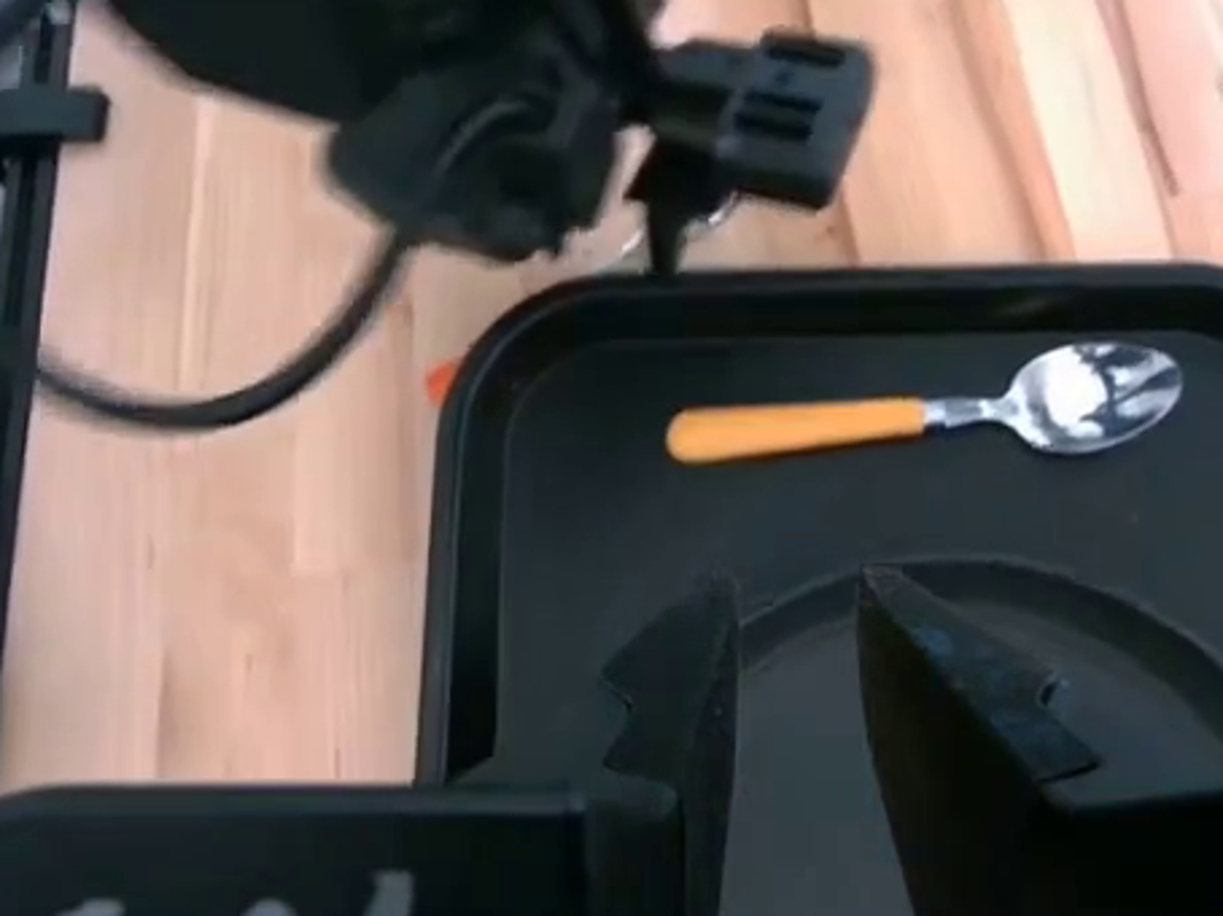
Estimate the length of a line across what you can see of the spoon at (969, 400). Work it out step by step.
Real size ≈ 18.7 cm
Opposite edges: (700, 406), (1177, 396)
Size in pixels = √((1177 - 700)² + (406 - 396)²) = 477 px
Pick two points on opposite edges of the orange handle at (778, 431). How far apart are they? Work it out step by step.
Real size ≈ 9.7 cm
Opposite edges: (668, 437), (921, 424)
Size in pixels = √((921 - 668)² + (437 - 424)²) = 253 px
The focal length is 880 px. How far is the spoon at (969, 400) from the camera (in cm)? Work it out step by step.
Distance = focal length × real size / size in pixels = 880 × 18.7 / 477 = 34.5 cm
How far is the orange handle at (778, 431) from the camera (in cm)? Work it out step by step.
Distance = focal length × real size / size in pixels = 880 × 9.7 / 253 = 33.7 cm
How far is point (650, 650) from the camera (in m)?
0.080
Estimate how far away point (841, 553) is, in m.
0.327
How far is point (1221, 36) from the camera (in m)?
0.408
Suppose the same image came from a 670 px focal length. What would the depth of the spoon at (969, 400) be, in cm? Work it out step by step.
Distance = focal length × real size / size in pixels = 670 × 18.7 / 477 = 26.3 cm
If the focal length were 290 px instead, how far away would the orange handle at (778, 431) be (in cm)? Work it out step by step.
Distance = focal length × real size / size in pixels = 290 × 9.7 / 253 = 11.1 cm
